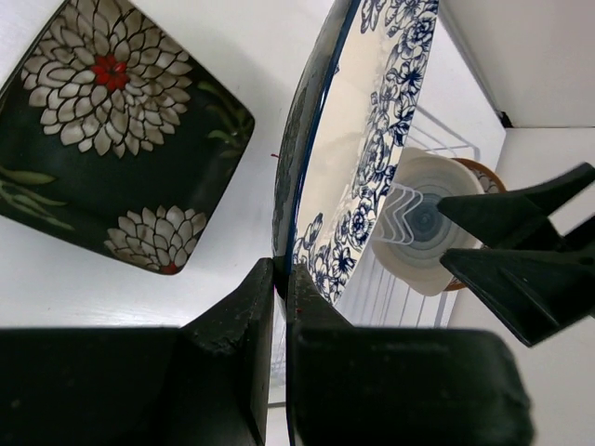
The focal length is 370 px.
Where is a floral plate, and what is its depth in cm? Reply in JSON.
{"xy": [125, 139], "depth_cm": 32.0}
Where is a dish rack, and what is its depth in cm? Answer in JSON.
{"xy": [376, 299], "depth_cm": 68.0}
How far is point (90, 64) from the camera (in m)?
0.29
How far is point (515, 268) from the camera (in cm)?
23.2
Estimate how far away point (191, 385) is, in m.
0.04
